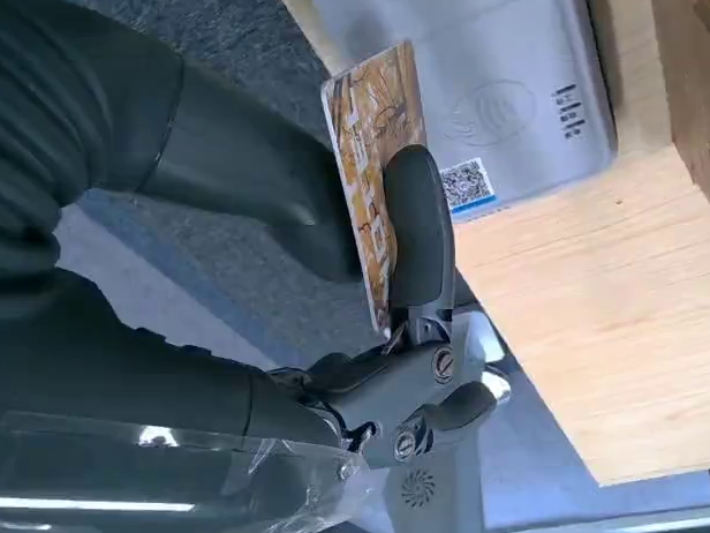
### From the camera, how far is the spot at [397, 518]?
~47.0 in

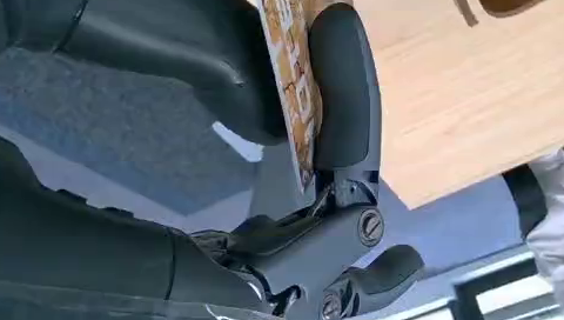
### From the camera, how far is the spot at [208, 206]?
~82.4 in

